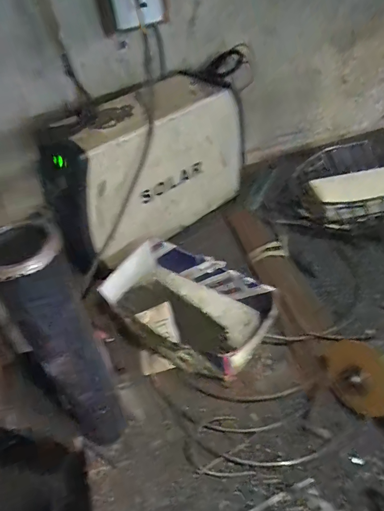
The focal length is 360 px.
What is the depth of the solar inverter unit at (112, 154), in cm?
60.8
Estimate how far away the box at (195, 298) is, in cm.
52.1
